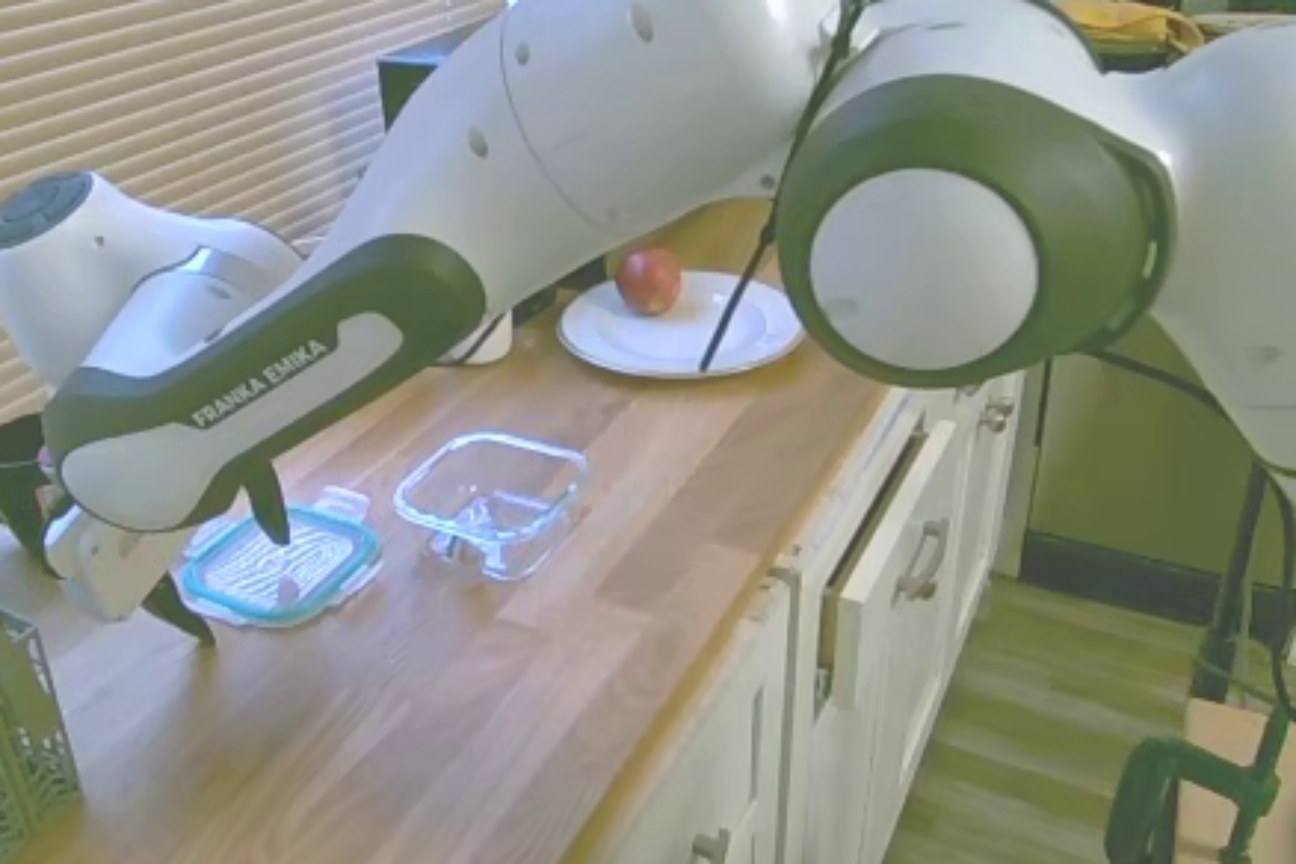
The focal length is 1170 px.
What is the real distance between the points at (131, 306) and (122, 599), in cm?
21.9
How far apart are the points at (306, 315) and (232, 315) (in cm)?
12.2
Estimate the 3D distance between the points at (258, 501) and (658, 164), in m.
0.497
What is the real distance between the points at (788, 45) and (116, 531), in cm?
49.8
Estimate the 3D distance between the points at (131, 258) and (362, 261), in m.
0.197
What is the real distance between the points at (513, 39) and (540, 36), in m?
0.015
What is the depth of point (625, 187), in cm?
45.7
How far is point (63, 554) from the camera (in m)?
0.693
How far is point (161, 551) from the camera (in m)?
0.747
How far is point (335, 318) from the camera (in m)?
0.486
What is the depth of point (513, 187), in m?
0.466
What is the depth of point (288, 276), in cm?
63.0
